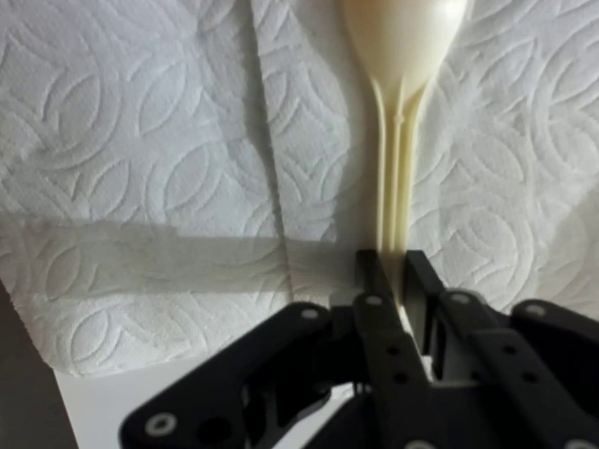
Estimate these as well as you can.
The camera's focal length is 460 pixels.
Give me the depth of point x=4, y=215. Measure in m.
0.163
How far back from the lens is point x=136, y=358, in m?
0.184
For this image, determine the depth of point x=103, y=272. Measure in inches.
6.7
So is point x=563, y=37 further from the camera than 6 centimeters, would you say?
Yes
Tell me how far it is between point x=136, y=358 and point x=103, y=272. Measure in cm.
3.9
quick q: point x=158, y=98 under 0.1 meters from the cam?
No
